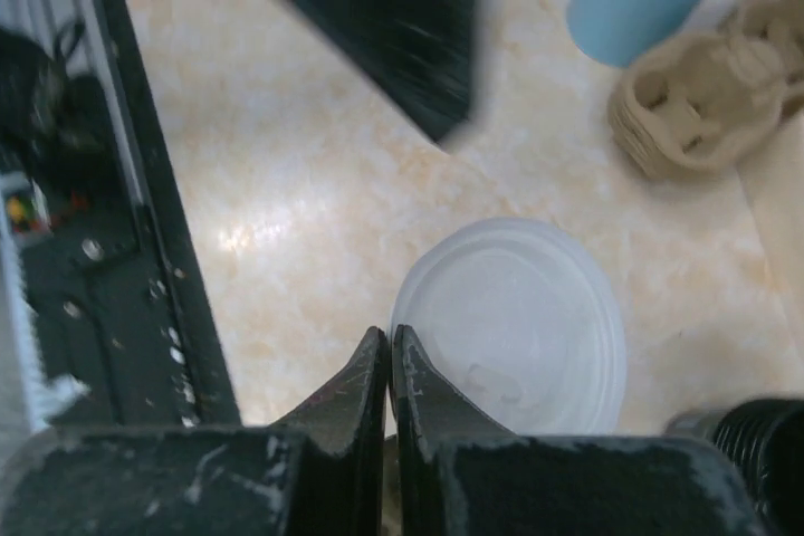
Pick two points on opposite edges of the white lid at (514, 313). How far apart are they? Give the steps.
True span ≈ 8.0 cm
Endpoints: (436, 246), (620, 403)
Apparent span = √((620 - 436)² + (403 - 246)²) = 242 px
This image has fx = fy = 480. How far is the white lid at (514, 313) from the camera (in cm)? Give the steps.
Depth = focal length · true span / apparent span = 480 · 8.0 / 242 = 15.9 cm
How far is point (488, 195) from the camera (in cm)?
42.7
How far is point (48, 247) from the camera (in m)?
0.426
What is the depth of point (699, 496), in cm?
3.1
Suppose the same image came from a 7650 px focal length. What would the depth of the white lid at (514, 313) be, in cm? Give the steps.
Depth = focal length · true span / apparent span = 7650 · 8.0 / 242 = 252.9 cm
